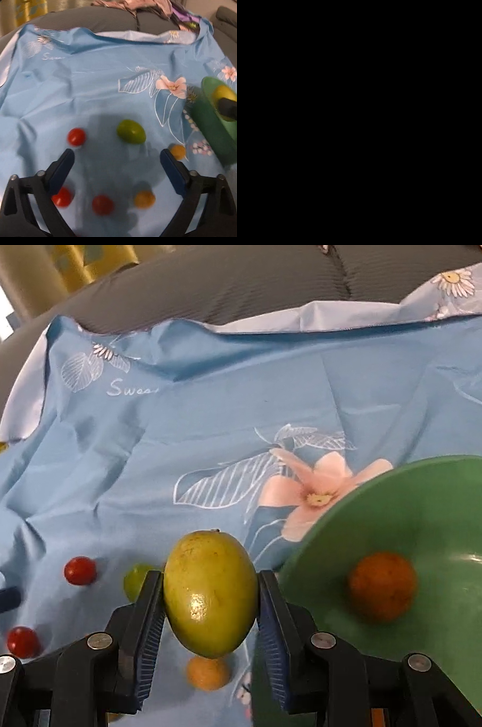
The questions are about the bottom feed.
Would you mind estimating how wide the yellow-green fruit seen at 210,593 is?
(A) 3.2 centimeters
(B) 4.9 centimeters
A
